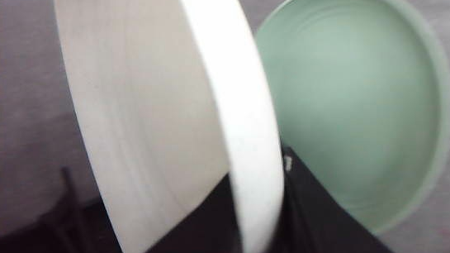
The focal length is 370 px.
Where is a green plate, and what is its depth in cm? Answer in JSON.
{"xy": [357, 71], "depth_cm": 31.2}
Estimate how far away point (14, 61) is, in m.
0.43
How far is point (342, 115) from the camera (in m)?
0.32
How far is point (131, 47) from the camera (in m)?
0.20
